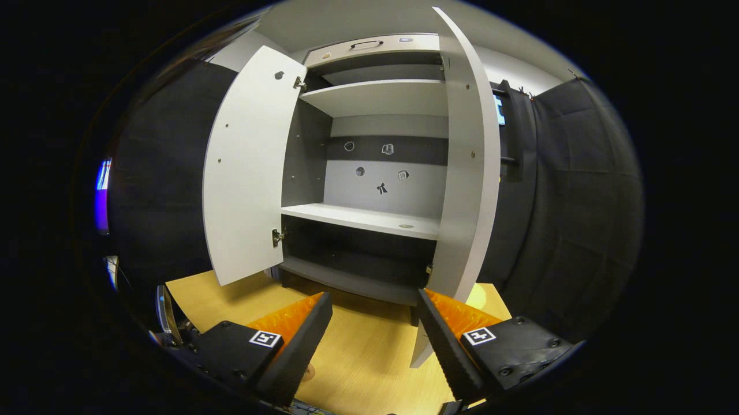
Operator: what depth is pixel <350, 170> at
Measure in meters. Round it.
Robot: ~0.71 meters.
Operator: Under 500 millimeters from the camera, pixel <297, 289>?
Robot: No.
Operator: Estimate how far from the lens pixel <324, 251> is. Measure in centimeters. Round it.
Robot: ~76 centimeters.
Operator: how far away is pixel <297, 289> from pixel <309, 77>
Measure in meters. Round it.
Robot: ~0.94 meters.
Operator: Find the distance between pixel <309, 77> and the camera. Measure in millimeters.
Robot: ~478 millimeters.
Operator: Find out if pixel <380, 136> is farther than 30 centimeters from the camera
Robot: Yes.
